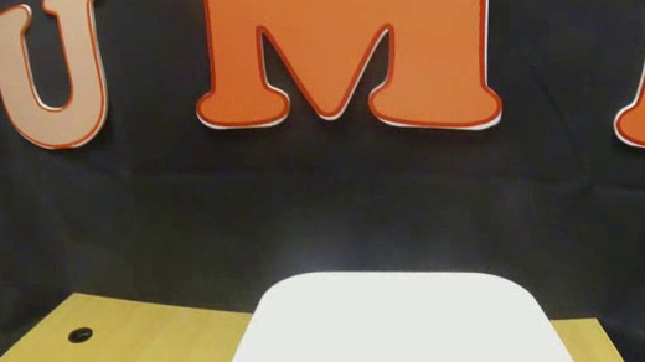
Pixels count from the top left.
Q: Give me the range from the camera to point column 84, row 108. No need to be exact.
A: Approximately 465 mm.
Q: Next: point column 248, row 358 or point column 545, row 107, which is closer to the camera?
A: Point column 248, row 358.
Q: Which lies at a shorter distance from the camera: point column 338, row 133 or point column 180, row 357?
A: Point column 338, row 133.
